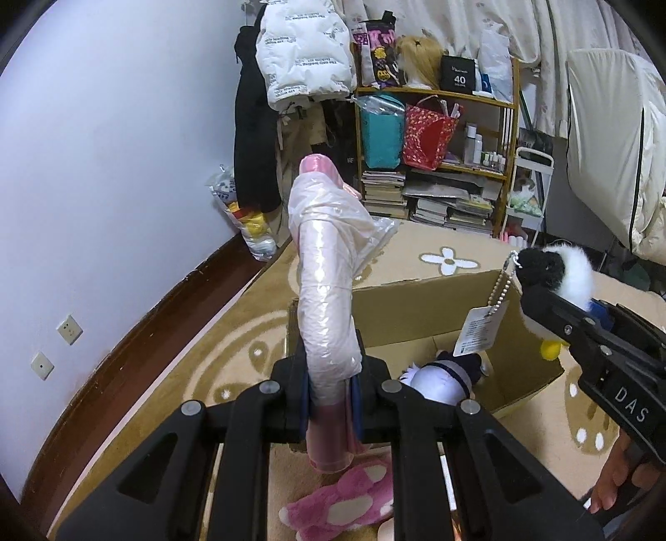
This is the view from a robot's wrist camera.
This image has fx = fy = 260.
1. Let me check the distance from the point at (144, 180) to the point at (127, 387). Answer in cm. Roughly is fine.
It's about 80 cm.
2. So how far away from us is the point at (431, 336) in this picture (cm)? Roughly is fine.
The depth is 31 cm.
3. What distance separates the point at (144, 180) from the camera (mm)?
It's roughly 728 mm from the lens.
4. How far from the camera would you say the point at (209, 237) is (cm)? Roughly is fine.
Maybe 111 cm.
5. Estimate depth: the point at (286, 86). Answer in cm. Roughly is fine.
The depth is 61 cm.
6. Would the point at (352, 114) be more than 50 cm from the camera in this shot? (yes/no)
Yes
